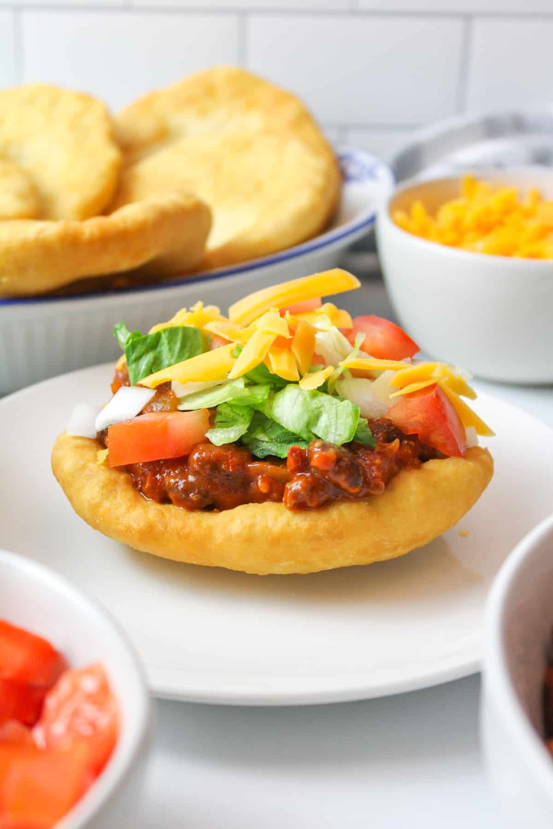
Query: What's the depth to the diced tomato @ (80, 716)? Round it.
Result: 12 inches
Query: What is the depth value of the indian taco @ (277, 438)? Round it.
Result: 17 inches
Query: What's the distance between the diced white onion @ (123, 405) and the indian taco @ (277, 438)? Round it.
Result: 2 inches
Query: distance from camera to the shredded lettuce @ (313, 414)? Round it.
Result: 16 inches
Query: What's the z-distance of the diced white onion @ (123, 405) from the camera? Round it.
Result: 17 inches
Query: Check whether the distance from the camera to the bubbled fried crust @ (273, 522) is below 37 inches. (Y/N)
Result: Y
Query: Range to pixel (284, 640)? Round it.
Result: 15 inches
